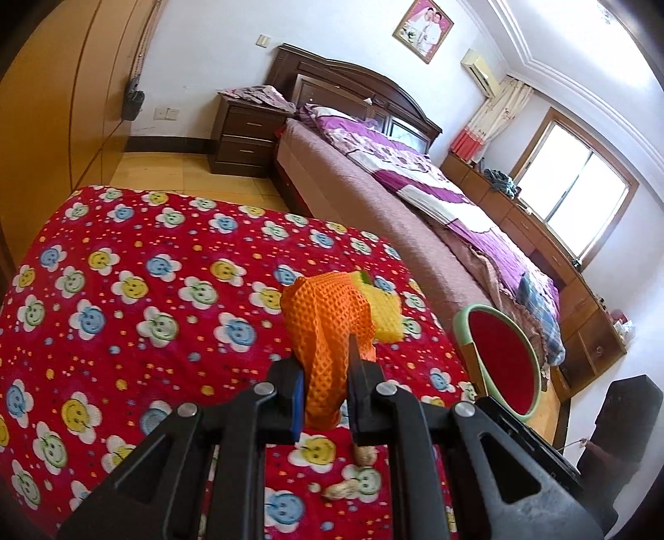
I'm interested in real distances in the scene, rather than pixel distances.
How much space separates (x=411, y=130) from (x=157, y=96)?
7.866 ft

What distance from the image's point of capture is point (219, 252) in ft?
0.91

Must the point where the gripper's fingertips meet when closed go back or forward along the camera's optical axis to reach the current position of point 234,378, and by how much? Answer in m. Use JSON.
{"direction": "forward", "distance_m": 0.056}

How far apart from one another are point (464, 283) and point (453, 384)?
0.60 meters

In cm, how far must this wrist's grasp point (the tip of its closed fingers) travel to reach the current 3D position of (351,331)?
2.1

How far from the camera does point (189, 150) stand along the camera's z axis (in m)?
1.53

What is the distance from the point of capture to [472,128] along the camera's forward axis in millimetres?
2616

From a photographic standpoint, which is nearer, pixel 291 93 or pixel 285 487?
pixel 285 487

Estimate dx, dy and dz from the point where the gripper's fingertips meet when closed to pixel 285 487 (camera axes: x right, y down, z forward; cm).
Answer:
(-3.1, 12.0, 0.6)

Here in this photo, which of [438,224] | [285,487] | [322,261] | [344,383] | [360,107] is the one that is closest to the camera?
[344,383]

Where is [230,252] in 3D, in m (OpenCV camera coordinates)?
(-0.117, -0.026, 0.285)

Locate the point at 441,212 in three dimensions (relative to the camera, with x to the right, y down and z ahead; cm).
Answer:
(48.5, -26.8, 100.5)

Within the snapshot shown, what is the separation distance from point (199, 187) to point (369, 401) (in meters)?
1.56

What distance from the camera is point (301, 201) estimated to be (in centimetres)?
136.9

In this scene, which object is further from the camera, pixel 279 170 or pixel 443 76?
pixel 443 76

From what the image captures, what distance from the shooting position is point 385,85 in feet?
5.92

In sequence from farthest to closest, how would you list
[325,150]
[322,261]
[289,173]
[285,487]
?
[289,173] > [325,150] > [322,261] > [285,487]

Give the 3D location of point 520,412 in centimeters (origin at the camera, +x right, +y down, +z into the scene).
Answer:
(34.4, 24.7, 31.0)

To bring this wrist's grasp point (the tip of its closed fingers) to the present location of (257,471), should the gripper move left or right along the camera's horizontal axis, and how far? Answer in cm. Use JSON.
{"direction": "left", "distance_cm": 1.7}

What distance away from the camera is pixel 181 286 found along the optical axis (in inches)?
8.73

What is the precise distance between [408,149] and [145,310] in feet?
7.84

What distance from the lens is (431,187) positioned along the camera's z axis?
1.54m

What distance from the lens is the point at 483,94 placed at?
90.57 inches

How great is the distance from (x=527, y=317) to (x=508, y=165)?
310.5 centimetres

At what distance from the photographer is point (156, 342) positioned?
0.562ft

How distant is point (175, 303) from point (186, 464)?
0.20 metres

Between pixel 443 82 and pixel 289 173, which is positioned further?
pixel 443 82
